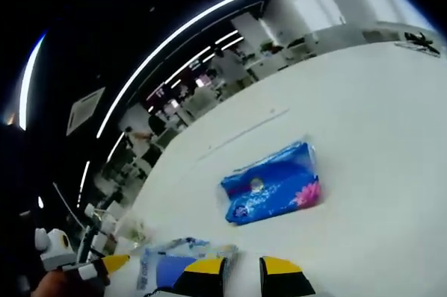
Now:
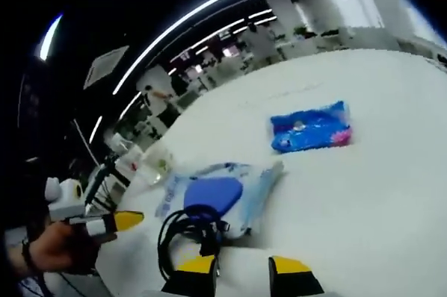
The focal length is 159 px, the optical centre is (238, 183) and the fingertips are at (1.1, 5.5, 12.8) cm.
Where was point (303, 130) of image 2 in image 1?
[261, 192]
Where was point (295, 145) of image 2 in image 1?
[253, 214]
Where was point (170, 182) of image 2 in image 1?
[142, 255]
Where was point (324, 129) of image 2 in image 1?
[286, 186]
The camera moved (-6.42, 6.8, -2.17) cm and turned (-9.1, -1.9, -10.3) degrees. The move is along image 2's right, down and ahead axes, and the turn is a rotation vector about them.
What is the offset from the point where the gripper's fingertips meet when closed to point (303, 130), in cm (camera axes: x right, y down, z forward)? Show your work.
In image 1: (261, 192)
Lens distortion: too large to triangulate
Depth ≈ 22.9 cm
Right of the camera ≈ 10.2 cm
Down from the camera ≈ -8.3 cm
Offset = (right, down, depth) - fingertips = (10.2, -8.3, 22.9) - (1.1, 5.5, 12.8) = (9.1, -13.8, 10.1) cm
If I closed now, would that point be between the fingertips? no
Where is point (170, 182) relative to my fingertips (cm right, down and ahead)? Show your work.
In image 1: (142, 255)
Lens distortion: too large to triangulate
Depth ≈ 29.4 cm
Right of the camera ≈ -13.6 cm
Down from the camera ≈ -0.2 cm
Offset = (right, down, depth) - fingertips = (-13.6, -0.2, 29.4) - (1.1, 5.5, 12.8) = (-14.7, -5.7, 16.6) cm
If I closed now, would that point be between the fingertips? no
